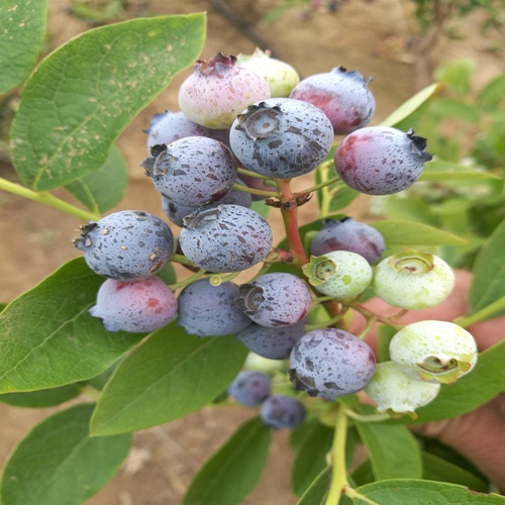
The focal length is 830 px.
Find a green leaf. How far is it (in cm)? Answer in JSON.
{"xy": [96, 95], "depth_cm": 14.5}
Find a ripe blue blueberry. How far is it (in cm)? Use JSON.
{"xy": [281, 137], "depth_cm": 11.7}
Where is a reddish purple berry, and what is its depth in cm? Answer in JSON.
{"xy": [381, 160], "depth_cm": 12.4}
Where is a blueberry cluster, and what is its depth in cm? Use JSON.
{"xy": [241, 238], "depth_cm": 12.1}
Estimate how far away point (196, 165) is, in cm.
12.0
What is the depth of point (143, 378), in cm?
15.8
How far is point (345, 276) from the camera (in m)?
0.13
